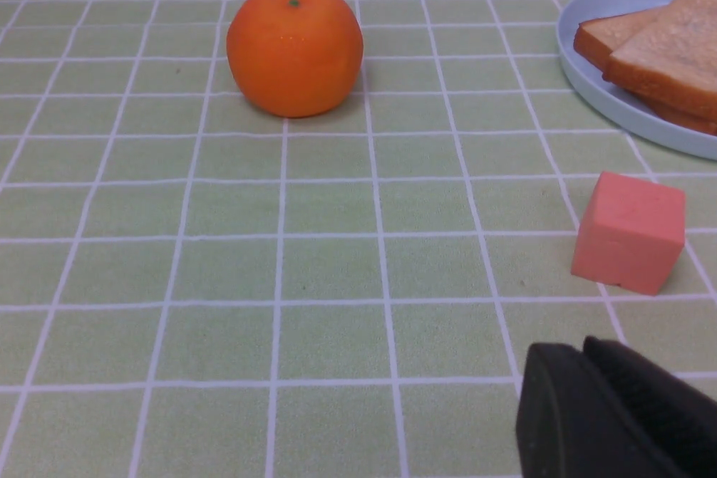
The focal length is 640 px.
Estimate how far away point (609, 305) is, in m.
0.275
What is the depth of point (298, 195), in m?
0.321
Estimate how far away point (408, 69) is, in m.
0.402
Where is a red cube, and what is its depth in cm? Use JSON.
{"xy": [628, 231], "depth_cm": 26.1}
